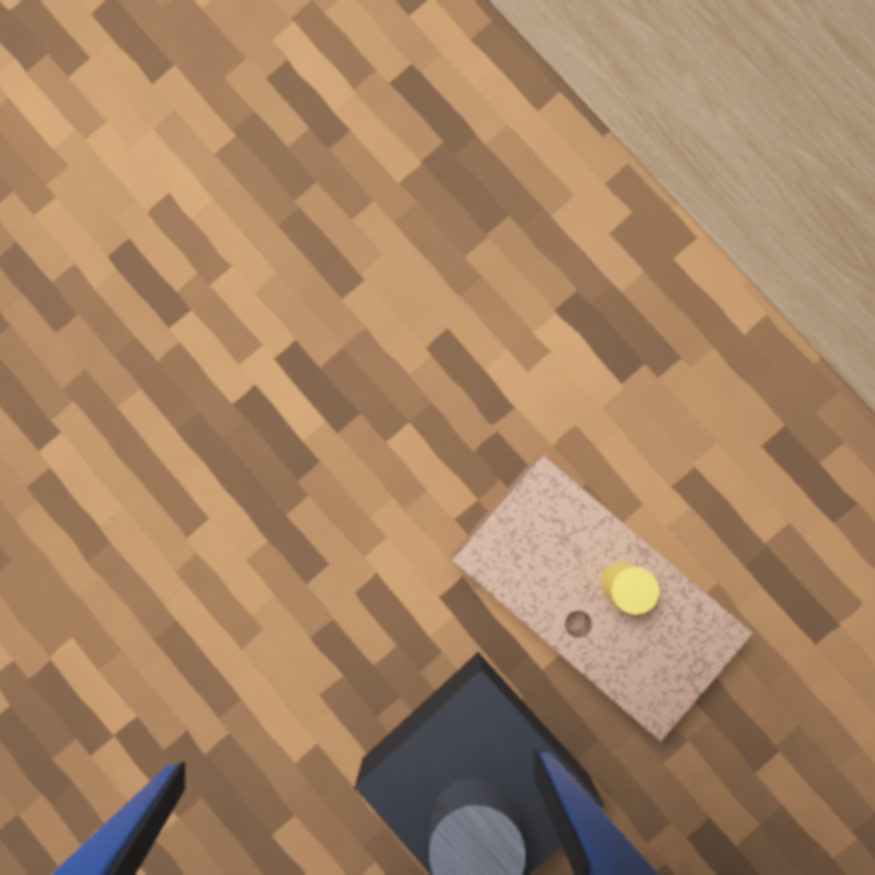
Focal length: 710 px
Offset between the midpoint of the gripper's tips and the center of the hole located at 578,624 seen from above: 70 mm
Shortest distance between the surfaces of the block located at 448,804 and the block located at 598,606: 24 mm
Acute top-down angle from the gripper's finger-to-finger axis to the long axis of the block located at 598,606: 42 deg
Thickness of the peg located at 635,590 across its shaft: 17 mm
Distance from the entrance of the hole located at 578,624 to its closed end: 14 mm
